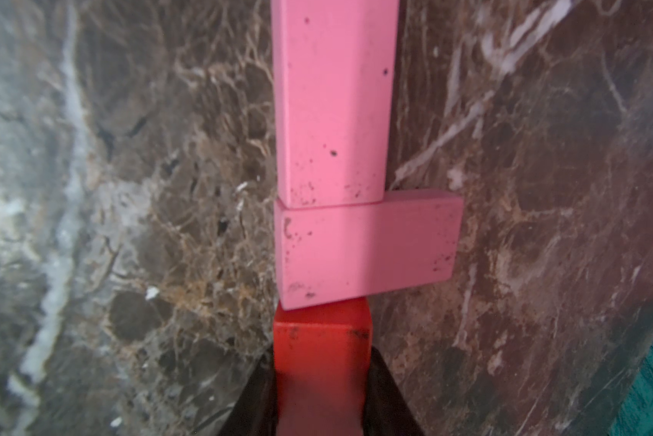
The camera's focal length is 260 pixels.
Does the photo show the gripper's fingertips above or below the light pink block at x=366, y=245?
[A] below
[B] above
A
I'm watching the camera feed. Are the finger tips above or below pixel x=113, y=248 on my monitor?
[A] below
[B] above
A
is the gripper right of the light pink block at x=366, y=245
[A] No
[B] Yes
A
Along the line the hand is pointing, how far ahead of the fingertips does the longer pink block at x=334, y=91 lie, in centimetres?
0.7 centimetres
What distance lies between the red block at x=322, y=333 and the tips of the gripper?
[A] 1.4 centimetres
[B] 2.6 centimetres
B
